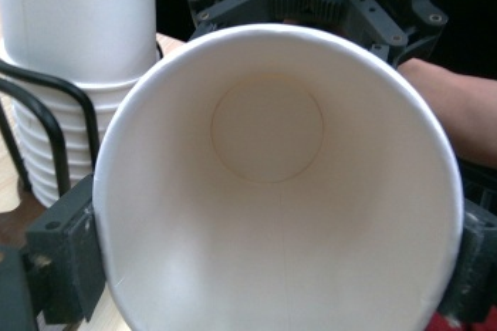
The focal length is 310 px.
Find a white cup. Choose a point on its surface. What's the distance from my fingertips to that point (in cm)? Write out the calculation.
Where the fingertips would meet: pixel (248, 181), depth ≈ 11.4 cm
White cup: pixel (276, 196), depth ≈ 15.5 cm
Forward = object depth - fingertip depth = 15.5 - 11.4 = 4.1 cm
Right of the fingertips ≈ 1.8 cm
Down from the fingertips ≈ 1.1 cm
Distance = √(forward² + right² + down²) = √(4.1² + 1.8² + 1.1²) = 4.6 cm
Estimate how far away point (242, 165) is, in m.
0.17
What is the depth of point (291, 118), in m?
0.16
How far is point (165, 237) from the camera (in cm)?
9.5
